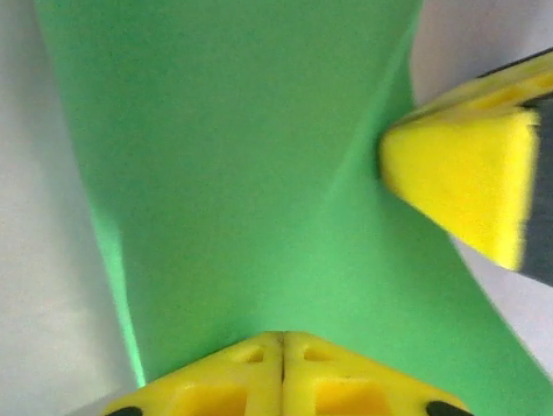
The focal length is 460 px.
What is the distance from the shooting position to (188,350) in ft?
0.298

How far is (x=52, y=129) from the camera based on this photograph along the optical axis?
0.223 feet

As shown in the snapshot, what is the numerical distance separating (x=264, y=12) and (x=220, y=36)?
0.47 inches

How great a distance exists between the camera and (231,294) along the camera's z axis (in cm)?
9.5

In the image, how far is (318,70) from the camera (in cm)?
10.1

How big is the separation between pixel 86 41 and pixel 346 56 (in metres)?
0.060

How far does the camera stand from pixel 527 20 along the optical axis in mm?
165

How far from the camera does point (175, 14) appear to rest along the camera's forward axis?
0.077 meters

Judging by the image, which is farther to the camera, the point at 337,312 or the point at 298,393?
the point at 337,312

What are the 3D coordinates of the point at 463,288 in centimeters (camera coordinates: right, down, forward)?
(6.6, 2.8, 16.2)

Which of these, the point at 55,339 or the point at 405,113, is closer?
the point at 55,339

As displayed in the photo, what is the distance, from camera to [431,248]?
0.469 feet

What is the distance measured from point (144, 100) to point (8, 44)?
0.84 inches

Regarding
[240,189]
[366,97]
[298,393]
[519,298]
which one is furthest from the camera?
[519,298]

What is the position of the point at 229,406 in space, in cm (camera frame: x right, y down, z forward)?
(-0.7, 3.1, 7.4)

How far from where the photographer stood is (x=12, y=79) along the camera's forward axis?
63 millimetres

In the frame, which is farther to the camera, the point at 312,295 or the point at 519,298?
the point at 519,298

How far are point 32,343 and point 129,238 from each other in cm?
2.2

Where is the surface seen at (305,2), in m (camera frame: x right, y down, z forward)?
(0.006, -0.044, 0.095)

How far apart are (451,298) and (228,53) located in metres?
0.116

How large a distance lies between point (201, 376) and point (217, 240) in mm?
26

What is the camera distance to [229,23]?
0.084m

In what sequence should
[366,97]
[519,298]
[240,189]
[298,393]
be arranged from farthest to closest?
1. [519,298]
2. [366,97]
3. [240,189]
4. [298,393]
